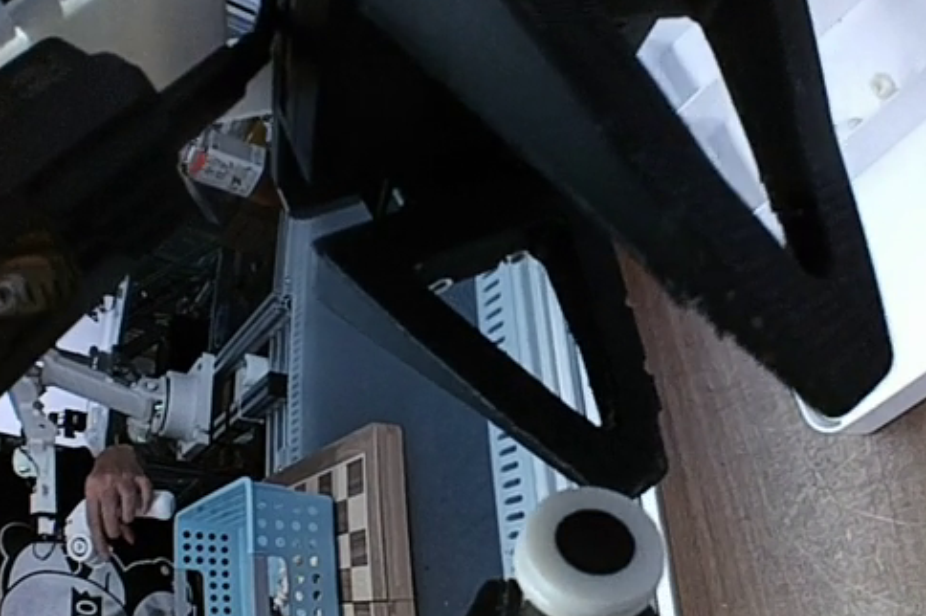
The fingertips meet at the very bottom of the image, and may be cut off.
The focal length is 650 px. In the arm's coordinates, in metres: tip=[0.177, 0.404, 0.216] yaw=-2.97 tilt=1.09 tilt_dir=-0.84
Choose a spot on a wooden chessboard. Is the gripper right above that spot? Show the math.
Wooden chessboard: at (360, 471)
Spot straight below the gripper: (917, 542)
Gap right in the image ≈ -0.405 m
Gap up in the image ≈ 0.071 m
Image right, in the arm's axes = (cos(yaw), sin(yaw)) = (cos(-2.97), sin(-2.97)) = (-0.985, -0.171)
Image up, in the arm's axes = (-sin(yaw), cos(yaw)) = (0.171, -0.985)
Move = gap right × image right + gap up × image up = -0.405 × (-0.985, -0.171) + 0.071 × (0.171, -0.985) = (0.411, -0.001) m
Target = tip + move = (0.177, 0.404) + (0.411, -0.001) = (0.588, 0.403) m
Length of the move = √(0.411² + (-0.001)²) = 0.411 m
Lined up (within 0.02 m)? 0.411 ≥ 0.02, so no
